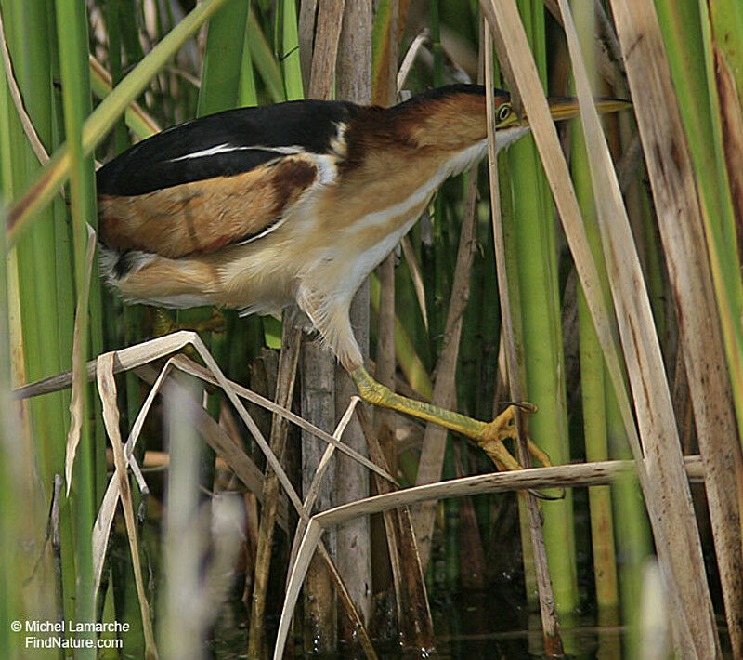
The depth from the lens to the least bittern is 77.7 cm.
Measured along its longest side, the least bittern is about 27.0 cm.
